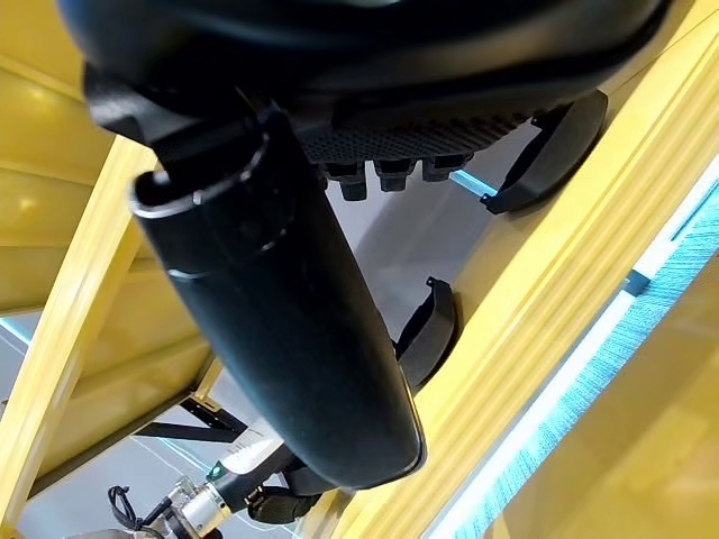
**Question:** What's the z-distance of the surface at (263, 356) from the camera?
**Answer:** Approx. 2.5 in

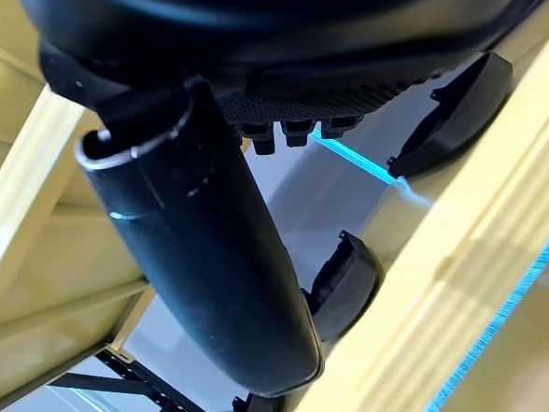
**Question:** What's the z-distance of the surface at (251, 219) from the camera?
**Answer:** Approx. 2.5 in

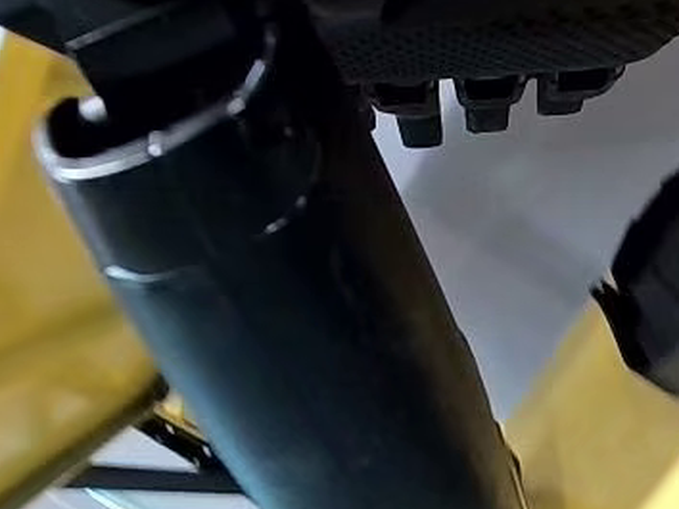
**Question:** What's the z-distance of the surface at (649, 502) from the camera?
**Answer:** Approx. 12.5 in

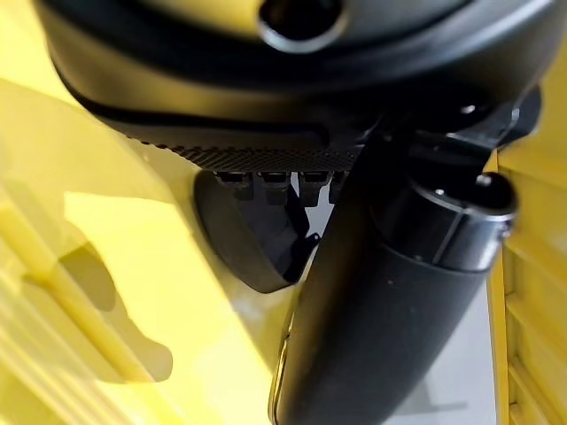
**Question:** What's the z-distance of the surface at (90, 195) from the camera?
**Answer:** Approx. 5.1 in

